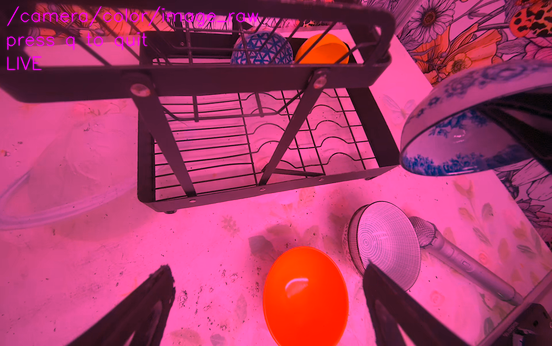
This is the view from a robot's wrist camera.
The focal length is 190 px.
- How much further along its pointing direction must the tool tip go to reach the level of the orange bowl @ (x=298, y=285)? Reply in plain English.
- 11.7 centimeters forward.
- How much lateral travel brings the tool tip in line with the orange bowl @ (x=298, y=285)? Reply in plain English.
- 4.5 centimeters right to line up with the orange bowl @ (x=298, y=285).
